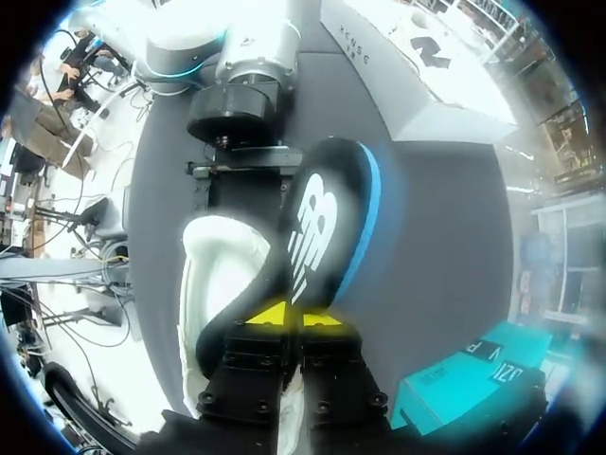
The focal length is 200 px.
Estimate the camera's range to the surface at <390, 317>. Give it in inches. 8.5 in
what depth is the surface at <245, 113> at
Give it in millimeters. 119 mm
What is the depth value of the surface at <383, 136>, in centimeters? 23.6 cm
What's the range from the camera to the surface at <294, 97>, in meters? 0.241 m
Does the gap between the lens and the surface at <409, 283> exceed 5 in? yes
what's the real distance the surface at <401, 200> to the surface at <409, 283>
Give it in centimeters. 10.8 cm
